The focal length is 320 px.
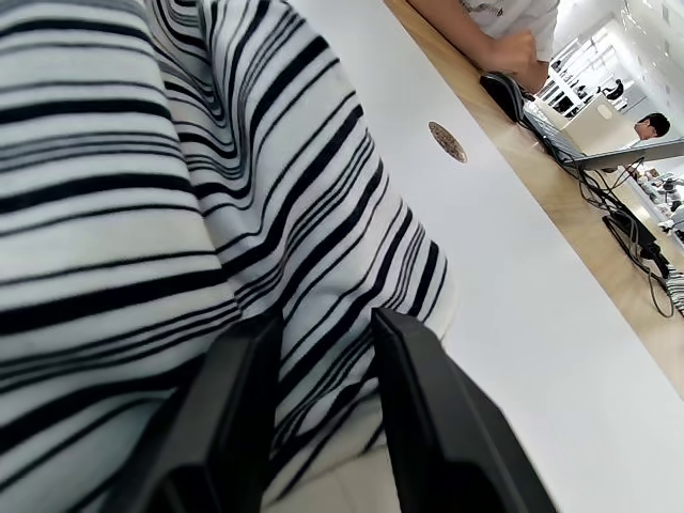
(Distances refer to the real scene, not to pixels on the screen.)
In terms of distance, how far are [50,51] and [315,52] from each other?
69 mm

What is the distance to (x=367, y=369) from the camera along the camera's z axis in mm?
96

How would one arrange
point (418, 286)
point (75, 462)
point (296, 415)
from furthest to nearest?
point (418, 286)
point (296, 415)
point (75, 462)

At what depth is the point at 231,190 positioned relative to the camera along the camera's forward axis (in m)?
0.106

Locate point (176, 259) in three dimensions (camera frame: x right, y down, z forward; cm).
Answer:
(-3.7, -0.5, 7.4)

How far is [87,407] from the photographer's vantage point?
0.215 ft

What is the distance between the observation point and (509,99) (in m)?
0.546

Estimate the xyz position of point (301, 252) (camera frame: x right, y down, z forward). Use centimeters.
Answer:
(-1.2, -0.9, 10.1)

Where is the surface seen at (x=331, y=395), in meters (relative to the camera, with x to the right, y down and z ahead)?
(-0.002, 0.032, 0.091)

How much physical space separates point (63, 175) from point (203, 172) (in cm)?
4.0

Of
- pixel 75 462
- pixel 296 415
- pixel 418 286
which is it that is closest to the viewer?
pixel 75 462

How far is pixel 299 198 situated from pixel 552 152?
25.76 inches

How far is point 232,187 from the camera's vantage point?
0.350ft

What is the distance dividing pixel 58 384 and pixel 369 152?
10.3cm

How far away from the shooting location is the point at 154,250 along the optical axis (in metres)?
0.072

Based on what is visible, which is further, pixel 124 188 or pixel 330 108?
pixel 330 108

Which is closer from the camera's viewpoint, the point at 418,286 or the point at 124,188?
the point at 124,188

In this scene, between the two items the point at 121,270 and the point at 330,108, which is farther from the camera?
the point at 330,108

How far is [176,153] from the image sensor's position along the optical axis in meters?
0.084

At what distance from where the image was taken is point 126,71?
8.1cm

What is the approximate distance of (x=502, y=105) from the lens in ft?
1.800

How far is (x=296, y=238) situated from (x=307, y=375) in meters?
0.042
